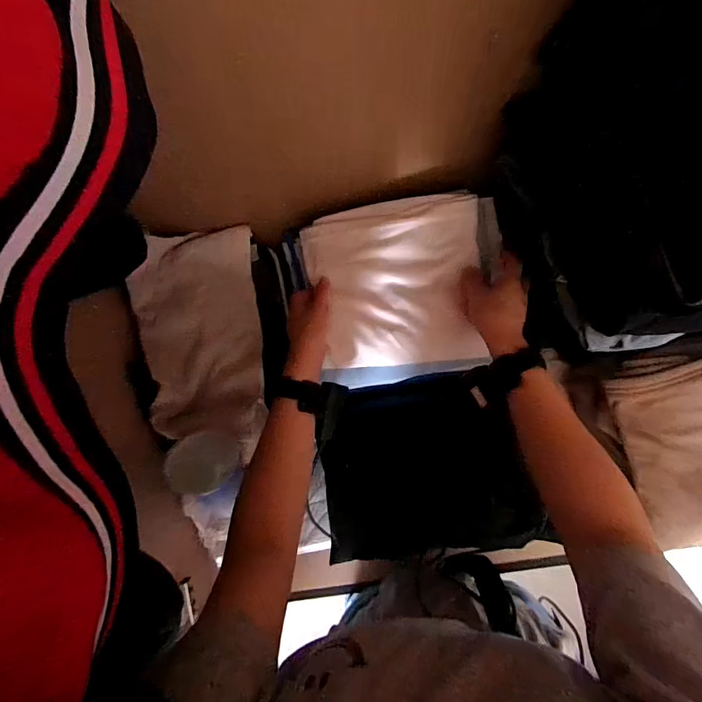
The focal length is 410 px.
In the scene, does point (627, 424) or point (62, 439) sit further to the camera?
point (627, 424)

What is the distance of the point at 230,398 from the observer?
1.882 ft

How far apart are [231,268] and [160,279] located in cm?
9.9

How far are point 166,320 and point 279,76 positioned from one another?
34.7 cm

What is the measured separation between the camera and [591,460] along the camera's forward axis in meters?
0.376

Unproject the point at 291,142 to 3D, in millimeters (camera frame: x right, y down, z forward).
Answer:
(-77, -272, 534)

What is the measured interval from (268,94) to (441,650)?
1.914ft

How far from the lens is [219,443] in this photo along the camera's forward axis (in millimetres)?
548

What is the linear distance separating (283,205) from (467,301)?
0.286 meters

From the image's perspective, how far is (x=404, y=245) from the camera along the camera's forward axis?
515 millimetres

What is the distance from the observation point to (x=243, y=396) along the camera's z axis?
57.5cm

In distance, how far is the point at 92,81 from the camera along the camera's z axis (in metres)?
0.165

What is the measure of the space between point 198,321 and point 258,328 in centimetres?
8.6

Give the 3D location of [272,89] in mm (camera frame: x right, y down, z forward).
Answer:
(-94, -315, 493)

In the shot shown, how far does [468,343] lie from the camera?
1.713ft

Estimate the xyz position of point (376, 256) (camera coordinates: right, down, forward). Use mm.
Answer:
(33, -120, 521)

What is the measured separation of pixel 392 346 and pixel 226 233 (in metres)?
0.289

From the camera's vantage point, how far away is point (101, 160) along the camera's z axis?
0.583 feet

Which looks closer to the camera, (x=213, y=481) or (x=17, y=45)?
(x=17, y=45)

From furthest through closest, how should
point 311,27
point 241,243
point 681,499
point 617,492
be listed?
point 241,243, point 311,27, point 681,499, point 617,492

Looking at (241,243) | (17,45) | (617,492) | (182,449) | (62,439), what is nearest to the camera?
(17,45)

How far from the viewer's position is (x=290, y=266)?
63.0cm
